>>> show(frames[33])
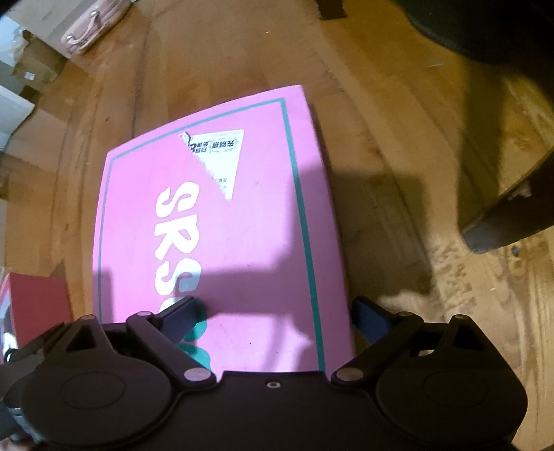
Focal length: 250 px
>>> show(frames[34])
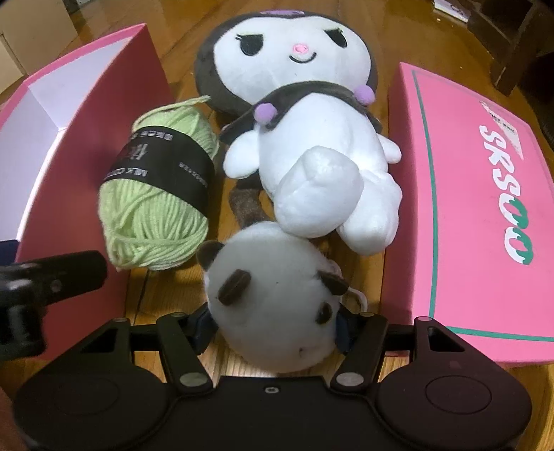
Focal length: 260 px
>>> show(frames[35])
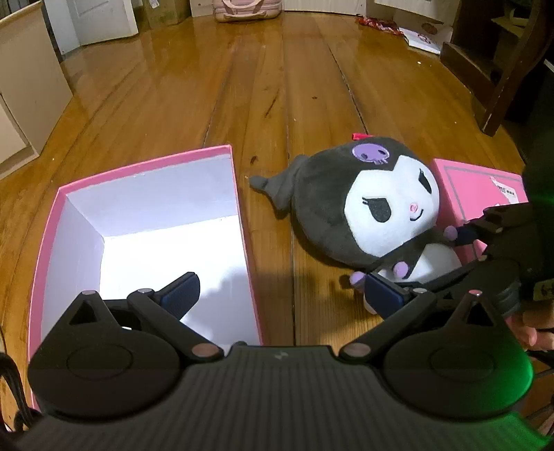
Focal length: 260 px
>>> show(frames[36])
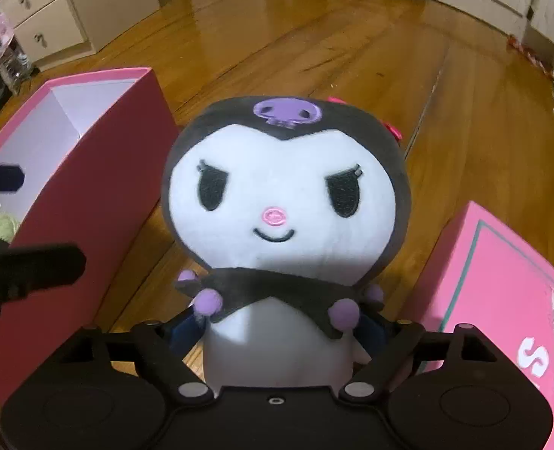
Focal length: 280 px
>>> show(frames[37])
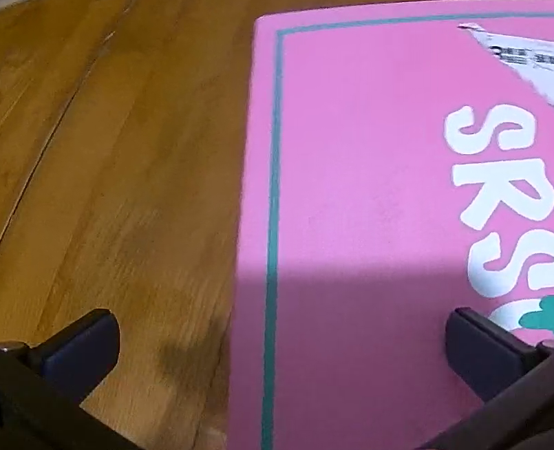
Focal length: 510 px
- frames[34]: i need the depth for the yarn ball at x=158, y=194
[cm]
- 13.8 centimetres
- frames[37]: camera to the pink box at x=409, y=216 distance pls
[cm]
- 18.0 centimetres
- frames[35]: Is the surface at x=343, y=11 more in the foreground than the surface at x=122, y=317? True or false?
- False
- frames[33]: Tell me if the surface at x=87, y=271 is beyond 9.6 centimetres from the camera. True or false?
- True
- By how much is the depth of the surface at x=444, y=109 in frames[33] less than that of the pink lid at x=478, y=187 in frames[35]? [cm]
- 10.7 centimetres
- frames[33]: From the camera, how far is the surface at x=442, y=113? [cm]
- 15.8 centimetres
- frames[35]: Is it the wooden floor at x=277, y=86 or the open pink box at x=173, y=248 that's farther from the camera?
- The wooden floor
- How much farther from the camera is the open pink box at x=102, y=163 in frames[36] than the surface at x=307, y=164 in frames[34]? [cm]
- 6.1 centimetres
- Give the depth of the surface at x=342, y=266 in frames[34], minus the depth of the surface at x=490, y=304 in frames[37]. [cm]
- 2.6 centimetres
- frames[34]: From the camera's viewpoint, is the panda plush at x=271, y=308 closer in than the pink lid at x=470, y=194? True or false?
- True
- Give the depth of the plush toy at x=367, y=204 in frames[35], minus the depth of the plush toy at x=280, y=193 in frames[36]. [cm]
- 9.8 centimetres
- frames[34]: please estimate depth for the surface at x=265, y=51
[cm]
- 14.1 centimetres
